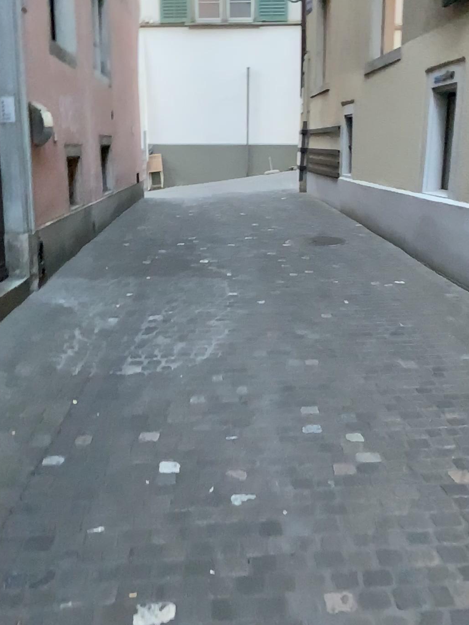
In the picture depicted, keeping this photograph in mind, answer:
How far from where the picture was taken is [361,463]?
305cm

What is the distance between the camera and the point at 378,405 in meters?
3.62

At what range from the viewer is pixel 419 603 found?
218cm

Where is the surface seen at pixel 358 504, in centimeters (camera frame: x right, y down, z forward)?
(47, 73, 273)

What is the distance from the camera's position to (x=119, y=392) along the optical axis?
3.91 metres

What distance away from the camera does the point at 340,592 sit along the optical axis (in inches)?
88.1

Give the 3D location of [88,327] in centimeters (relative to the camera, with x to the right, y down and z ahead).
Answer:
(-99, 10, 499)

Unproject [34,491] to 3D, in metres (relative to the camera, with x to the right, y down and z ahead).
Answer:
(-0.79, 0.70, 2.90)

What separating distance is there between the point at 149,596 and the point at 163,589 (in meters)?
0.05

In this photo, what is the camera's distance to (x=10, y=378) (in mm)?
4020

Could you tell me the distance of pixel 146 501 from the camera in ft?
9.24

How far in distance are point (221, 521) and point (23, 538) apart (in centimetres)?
70

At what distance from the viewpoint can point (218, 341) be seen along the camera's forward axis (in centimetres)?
473

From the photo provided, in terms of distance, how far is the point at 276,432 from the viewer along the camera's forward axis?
3376 mm
